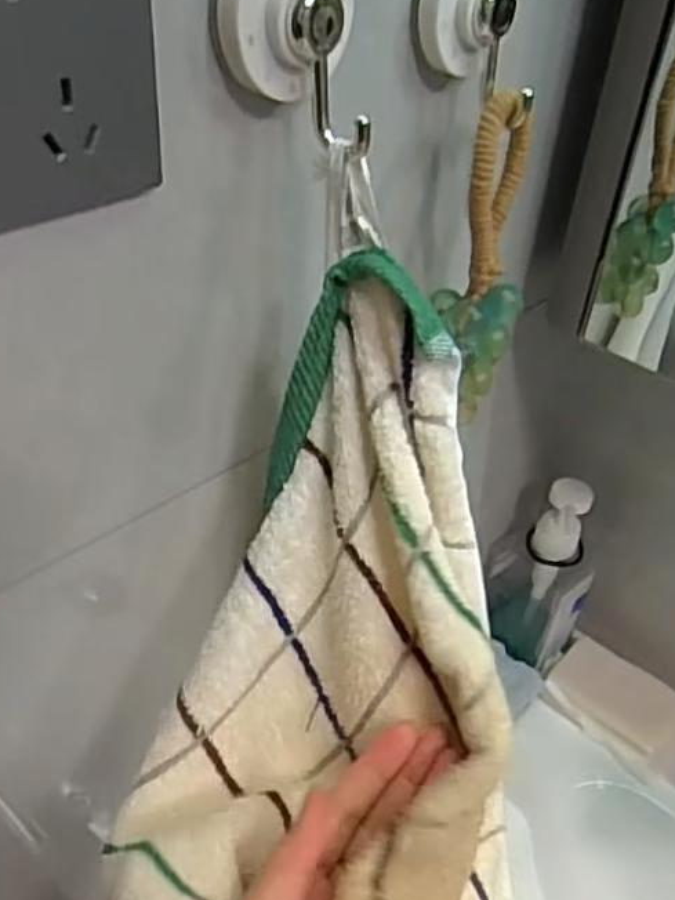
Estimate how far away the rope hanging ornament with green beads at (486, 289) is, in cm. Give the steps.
Edges: (490, 92), (469, 421)
True size ≈ 16.5 cm
Apparent size = sqrt((490 - 469)^2 + (421 - 92)^2) = 330 px
Focal length ≈ 890 px
Depth = focal length * true size / apparent size = 890 * 16.5 / 330 = 44.5 cm
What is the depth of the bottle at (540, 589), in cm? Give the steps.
Edges: (571, 477), (513, 659)
True size ≈ 16.2 cm
Apparent size = sqrt((571 - 513)^2 + (659 - 477)^2) = 191 px
Depth = focal length * true size / apparent size = 890 * 16.2 / 191 = 75.5 cm
